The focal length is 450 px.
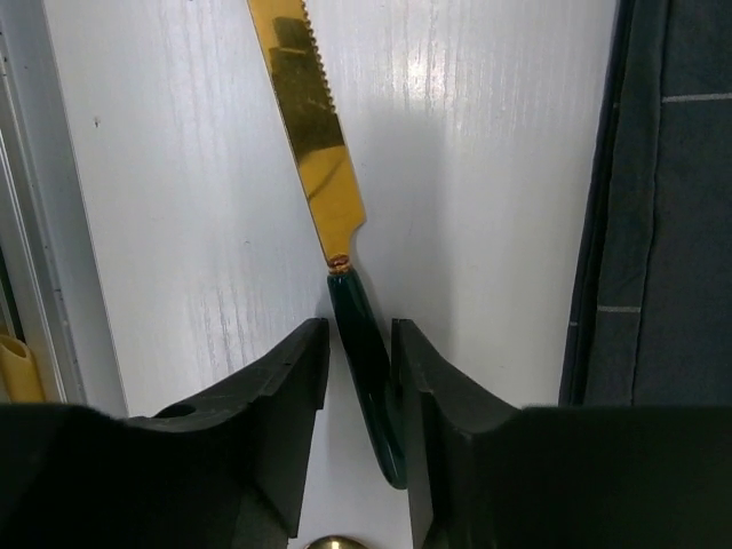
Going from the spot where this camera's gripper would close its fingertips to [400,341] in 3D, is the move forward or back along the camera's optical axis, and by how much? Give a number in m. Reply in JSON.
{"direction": "back", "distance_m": 0.025}

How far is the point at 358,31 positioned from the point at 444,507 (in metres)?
0.12

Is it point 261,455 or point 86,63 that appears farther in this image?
point 86,63

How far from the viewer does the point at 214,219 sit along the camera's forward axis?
0.14 m

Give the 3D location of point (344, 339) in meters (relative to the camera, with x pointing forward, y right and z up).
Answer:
(0.144, -0.010, -0.022)

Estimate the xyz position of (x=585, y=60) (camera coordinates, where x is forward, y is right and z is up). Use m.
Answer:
(0.124, 0.058, 0.059)

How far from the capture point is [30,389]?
0.531ft

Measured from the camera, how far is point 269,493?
83 millimetres

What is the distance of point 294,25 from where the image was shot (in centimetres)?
12.3

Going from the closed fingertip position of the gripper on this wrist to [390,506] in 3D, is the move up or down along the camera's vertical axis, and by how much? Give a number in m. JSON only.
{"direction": "down", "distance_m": 0.070}

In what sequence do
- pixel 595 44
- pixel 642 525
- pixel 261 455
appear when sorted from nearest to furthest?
pixel 642 525
pixel 261 455
pixel 595 44

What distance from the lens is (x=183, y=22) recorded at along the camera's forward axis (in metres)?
0.12

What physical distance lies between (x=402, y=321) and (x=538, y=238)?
0.05 m

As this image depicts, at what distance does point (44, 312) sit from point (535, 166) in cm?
16.9

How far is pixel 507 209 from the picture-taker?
0.449 ft

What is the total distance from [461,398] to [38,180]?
144mm

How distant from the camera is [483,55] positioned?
0.410 feet

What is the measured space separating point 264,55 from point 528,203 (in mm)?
88

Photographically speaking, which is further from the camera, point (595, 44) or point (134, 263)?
point (134, 263)

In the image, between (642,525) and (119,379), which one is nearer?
(642,525)

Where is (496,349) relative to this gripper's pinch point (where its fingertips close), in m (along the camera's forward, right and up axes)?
(0.000, 0.046, -0.007)

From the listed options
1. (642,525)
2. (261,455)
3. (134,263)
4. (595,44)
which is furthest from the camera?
(134,263)

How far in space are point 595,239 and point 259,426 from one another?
111mm

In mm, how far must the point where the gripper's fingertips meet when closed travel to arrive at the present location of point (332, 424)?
39

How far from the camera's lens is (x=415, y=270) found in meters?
0.14

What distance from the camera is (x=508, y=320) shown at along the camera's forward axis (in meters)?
0.15

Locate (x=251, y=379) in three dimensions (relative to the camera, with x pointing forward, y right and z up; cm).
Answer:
(9.3, -2.6, -2.2)
